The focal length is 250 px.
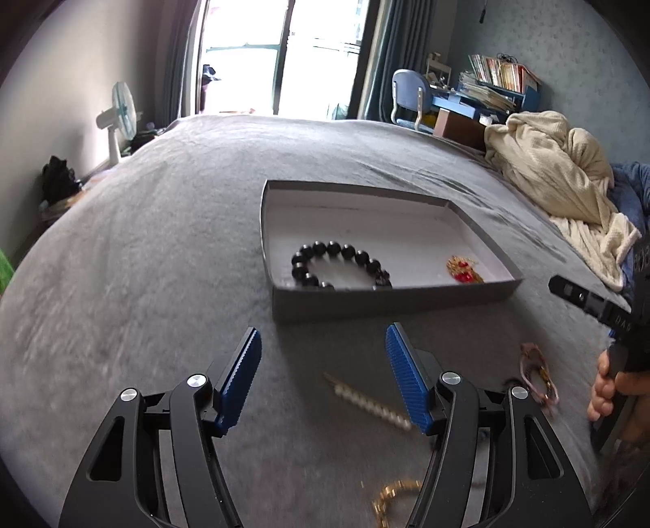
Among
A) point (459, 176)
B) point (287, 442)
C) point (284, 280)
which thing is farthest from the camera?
point (459, 176)

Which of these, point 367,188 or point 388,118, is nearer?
point 367,188

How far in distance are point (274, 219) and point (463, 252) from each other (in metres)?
0.257

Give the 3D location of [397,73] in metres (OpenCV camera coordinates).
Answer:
(0.452, -1.212, 1.162)

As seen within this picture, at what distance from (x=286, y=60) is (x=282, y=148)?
7.542 feet

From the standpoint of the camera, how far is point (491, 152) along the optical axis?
0.984 m

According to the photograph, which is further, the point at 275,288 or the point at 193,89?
the point at 193,89

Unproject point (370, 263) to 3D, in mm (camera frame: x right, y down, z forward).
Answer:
(44, -4, 236)

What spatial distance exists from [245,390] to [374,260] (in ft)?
0.589

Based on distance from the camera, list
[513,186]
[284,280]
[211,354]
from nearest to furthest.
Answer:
[211,354]
[284,280]
[513,186]

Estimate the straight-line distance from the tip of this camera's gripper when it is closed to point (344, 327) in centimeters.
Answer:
5.8

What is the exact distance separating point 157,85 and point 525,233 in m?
2.727

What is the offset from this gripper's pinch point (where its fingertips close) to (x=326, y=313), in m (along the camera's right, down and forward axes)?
(0.002, -0.002, 0.048)

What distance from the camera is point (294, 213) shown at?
30.2 cm

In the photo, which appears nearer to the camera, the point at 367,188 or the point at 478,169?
the point at 367,188

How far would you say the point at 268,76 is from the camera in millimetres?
2010

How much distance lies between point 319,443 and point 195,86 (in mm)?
2752

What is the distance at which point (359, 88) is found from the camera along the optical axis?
6.677ft

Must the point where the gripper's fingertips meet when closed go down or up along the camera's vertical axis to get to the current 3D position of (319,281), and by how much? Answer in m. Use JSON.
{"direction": "up", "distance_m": 0.023}

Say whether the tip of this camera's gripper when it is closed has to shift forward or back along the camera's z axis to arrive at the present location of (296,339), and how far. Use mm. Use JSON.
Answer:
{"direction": "forward", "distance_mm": 40}

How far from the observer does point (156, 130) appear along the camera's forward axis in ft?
4.769

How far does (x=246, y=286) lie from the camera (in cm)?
20.2

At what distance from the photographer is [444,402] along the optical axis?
2.54 inches

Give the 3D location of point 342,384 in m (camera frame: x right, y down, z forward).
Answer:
(0.011, 0.075, 0.149)

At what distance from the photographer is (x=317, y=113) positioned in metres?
2.318

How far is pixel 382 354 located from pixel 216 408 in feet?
0.439

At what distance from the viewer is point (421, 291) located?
0.607 feet
